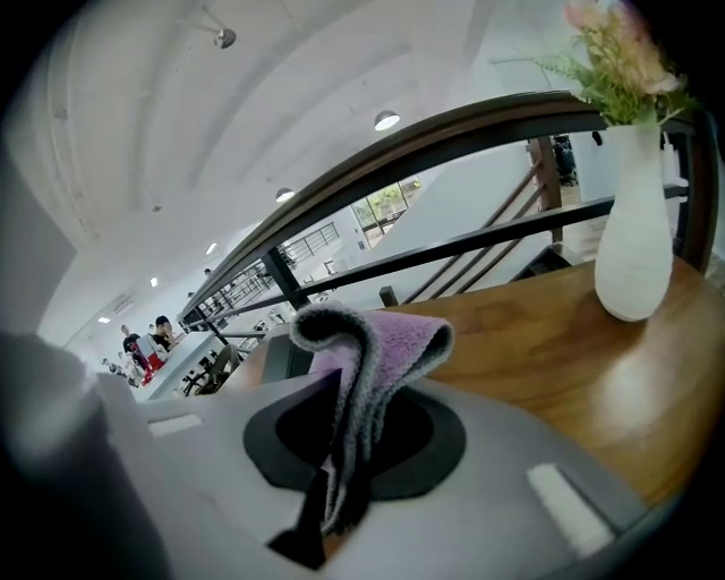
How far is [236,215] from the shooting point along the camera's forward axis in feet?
15.456

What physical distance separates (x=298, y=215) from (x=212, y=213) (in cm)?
600.4

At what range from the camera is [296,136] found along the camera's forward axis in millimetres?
3912

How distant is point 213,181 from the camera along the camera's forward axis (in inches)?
141.50

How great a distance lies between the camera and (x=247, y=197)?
4725 mm

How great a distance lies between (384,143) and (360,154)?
0.052 meters

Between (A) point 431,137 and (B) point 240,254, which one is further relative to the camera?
(B) point 240,254

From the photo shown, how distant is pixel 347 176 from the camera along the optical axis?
0.316 m

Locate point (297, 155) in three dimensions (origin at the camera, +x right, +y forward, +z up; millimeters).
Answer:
(-2060, 4689, 4440)

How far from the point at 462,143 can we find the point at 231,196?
641.8 cm

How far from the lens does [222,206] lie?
4.190 metres

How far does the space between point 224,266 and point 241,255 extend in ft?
0.604

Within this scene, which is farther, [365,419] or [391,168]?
[391,168]

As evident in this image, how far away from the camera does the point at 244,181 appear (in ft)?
14.371

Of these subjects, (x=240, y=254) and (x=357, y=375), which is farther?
(x=240, y=254)

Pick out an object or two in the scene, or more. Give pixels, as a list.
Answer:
- vase [632,228]
- telephone [284,357]
- cloth [368,340]

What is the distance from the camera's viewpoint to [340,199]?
35.5cm

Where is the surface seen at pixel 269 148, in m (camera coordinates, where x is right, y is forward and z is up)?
(-2.633, 3.840, 4.093)
